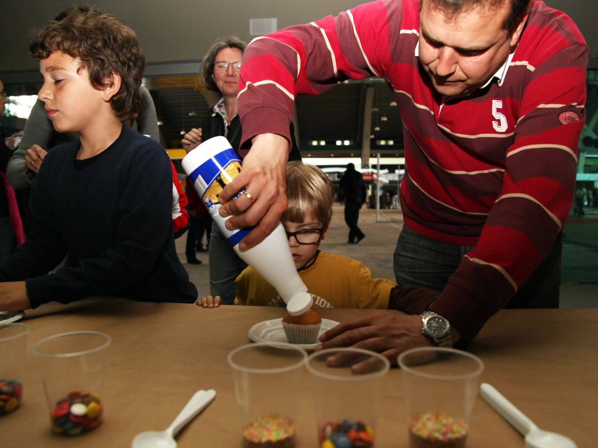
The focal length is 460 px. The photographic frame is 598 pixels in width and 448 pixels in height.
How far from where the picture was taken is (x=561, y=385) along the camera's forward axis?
753mm

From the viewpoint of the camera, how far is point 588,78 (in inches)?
172

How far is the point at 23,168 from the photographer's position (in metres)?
1.93

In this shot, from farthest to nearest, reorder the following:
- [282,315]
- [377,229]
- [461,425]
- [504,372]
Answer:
[377,229], [282,315], [504,372], [461,425]

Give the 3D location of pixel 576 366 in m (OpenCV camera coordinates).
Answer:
(0.51, 0.26, 0.84)

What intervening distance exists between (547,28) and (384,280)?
0.85 m

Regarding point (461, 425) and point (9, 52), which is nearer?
point (461, 425)

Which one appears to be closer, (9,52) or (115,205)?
(115,205)

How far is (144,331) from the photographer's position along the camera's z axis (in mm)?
1043

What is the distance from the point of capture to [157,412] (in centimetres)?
67

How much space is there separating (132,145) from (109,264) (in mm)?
413

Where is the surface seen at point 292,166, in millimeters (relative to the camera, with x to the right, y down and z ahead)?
(-22, -208, 1651)

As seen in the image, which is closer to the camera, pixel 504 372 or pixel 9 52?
pixel 504 372

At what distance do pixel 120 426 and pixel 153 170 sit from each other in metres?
0.92

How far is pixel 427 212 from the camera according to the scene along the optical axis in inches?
58.5

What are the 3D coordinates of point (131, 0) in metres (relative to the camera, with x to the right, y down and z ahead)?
(-1.48, -1.99, 4.12)

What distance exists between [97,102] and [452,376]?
134 centimetres

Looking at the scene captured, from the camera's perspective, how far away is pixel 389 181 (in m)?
17.2

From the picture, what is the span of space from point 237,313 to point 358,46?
779 millimetres

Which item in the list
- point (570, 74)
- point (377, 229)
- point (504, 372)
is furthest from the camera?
point (377, 229)

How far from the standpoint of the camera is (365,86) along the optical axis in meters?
6.54

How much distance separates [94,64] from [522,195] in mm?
1249

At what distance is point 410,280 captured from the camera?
162 centimetres
